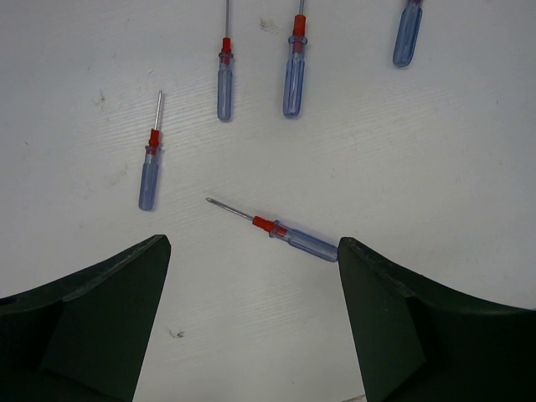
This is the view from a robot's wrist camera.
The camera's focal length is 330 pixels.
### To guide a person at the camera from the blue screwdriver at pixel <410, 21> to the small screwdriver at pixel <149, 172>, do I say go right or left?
left

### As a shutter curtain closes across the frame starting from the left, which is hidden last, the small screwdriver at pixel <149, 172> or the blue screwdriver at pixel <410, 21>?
the blue screwdriver

